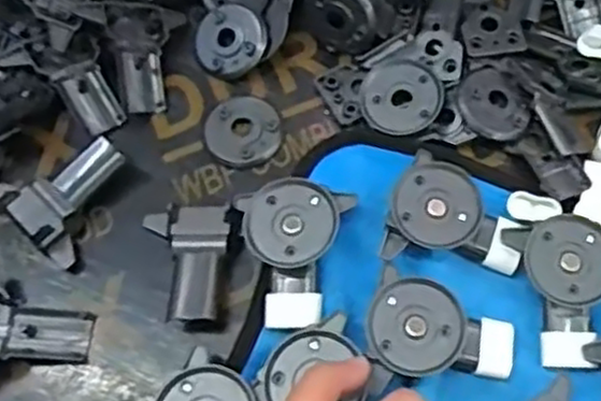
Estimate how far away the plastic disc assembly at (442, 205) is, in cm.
35.9
